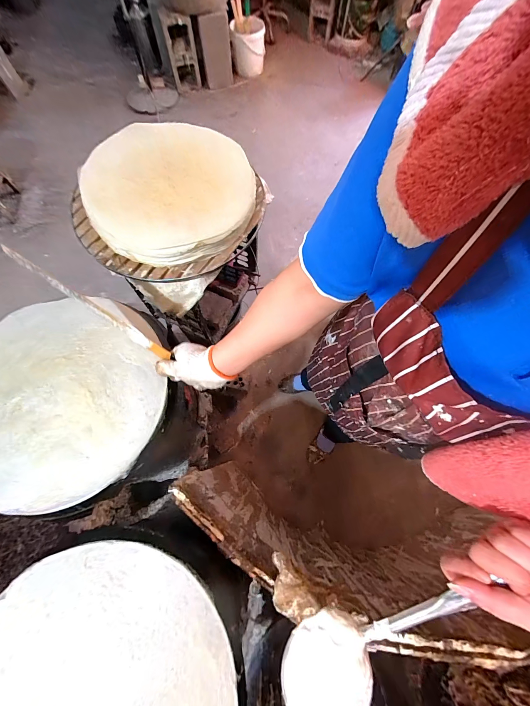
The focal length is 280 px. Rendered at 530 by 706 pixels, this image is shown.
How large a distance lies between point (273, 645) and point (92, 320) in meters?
0.844

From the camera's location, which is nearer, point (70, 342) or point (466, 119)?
point (466, 119)

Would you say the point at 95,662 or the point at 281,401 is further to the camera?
the point at 281,401

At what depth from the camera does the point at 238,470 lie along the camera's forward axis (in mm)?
1186

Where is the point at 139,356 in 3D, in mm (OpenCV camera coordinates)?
(-234, 7, 521)

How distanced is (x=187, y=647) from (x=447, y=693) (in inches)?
27.85

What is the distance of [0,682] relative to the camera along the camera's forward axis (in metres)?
0.360

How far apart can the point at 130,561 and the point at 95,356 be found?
1.110 feet

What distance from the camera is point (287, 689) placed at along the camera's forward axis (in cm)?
27.8

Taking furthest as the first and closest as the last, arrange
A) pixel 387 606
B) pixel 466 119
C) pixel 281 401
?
pixel 281 401
pixel 387 606
pixel 466 119

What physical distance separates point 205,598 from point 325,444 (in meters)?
0.921

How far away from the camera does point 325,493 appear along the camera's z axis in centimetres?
124.8

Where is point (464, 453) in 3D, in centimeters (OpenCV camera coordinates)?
(18.6, 9.4, 26.0)

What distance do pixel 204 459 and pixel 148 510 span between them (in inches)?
9.75

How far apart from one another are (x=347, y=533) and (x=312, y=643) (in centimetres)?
105.5

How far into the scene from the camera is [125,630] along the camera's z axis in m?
0.377

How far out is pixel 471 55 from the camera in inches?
4.91

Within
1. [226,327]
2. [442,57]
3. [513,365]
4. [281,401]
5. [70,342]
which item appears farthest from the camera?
[281,401]

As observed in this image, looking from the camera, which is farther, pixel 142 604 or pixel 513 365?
pixel 142 604

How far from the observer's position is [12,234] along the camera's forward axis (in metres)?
1.806

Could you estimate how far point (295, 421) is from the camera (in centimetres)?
131.9

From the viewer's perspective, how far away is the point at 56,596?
0.393 metres

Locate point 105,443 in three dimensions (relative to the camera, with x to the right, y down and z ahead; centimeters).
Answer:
(-26.5, 15.0, 46.5)
